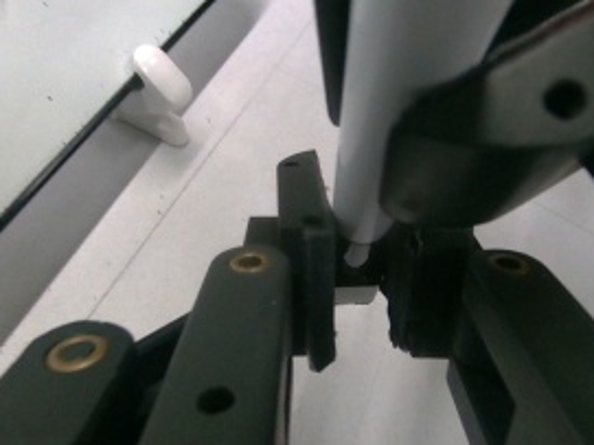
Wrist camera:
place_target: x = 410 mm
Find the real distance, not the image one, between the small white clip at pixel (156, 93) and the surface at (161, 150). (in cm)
2.9 cm
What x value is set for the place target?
The place target's x is set to 410 mm.
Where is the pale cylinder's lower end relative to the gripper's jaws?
between the jaws
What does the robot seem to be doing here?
gripping or handling a pale cylindrical object
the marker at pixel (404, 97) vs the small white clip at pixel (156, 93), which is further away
the small white clip
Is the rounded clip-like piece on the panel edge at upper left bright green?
No, that piece is white.
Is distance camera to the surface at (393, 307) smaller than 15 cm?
yes
